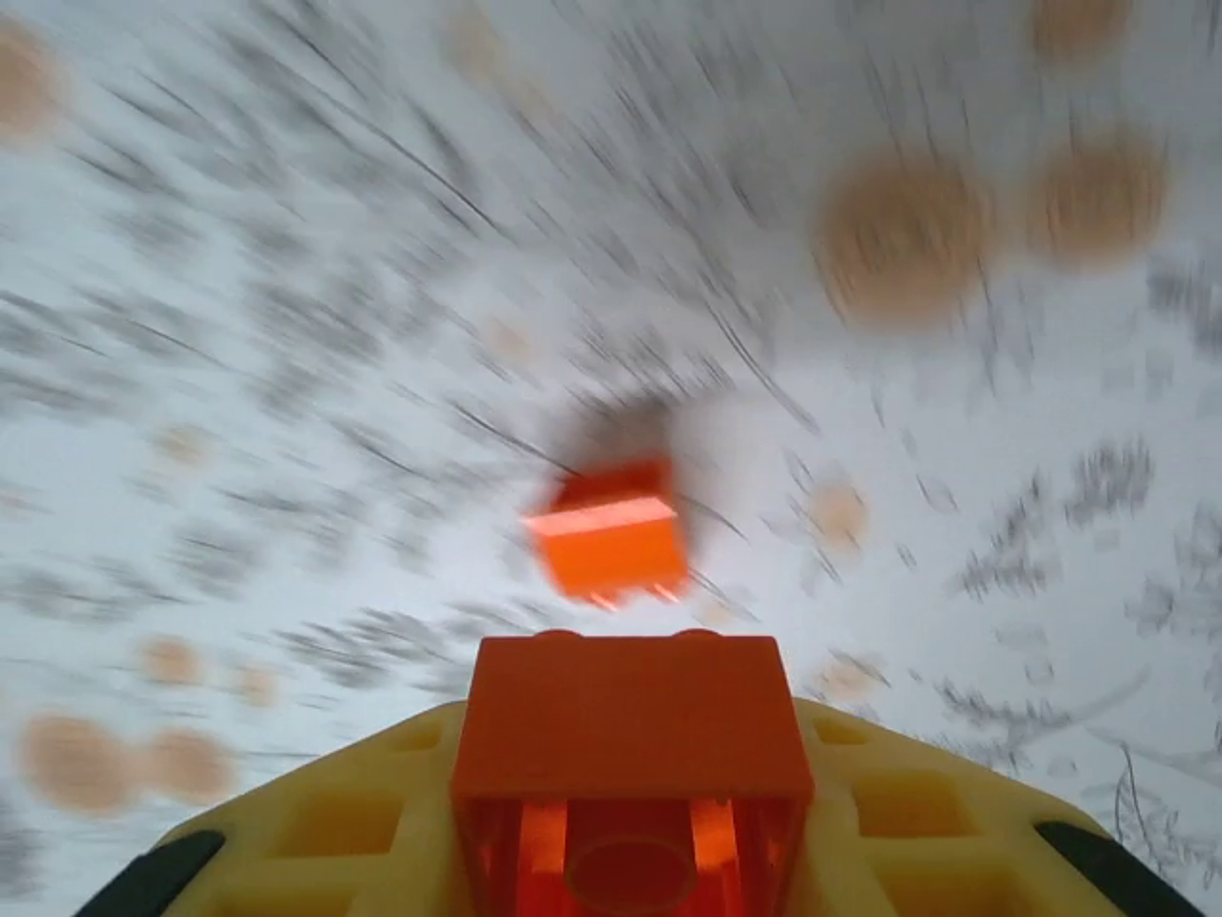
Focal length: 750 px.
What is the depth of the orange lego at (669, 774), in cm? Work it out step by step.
Actual size ≈ 3.2 cm
Opposite edges: (453, 774), (810, 774)
Apparent size = 810 − 453 = 357 px
Depth = focal length × actual size ÷ apparent size = 750 × 3.2 ÷ 357 = 6.7 cm
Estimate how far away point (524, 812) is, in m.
0.067
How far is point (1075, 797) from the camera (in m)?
0.200
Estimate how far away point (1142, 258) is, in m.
0.163
